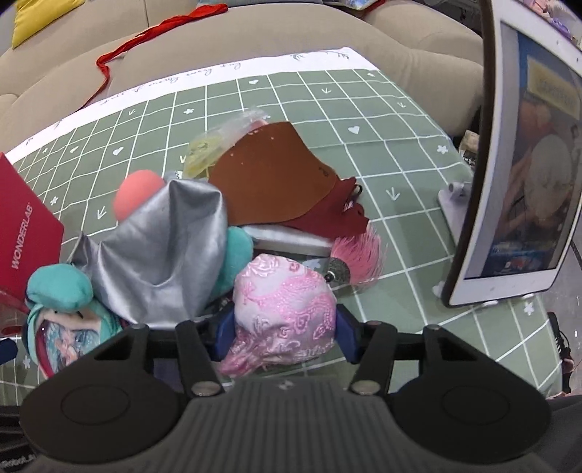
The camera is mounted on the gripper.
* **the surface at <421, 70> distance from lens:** 0.49 m
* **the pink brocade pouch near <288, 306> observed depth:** 0.12 m
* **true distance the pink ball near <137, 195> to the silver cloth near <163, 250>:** 0.05 m
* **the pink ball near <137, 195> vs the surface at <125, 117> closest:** The pink ball near <137, 195>
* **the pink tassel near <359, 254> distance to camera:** 0.18 m
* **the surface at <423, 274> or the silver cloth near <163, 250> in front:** The silver cloth near <163, 250>
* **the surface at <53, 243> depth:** 0.19 m
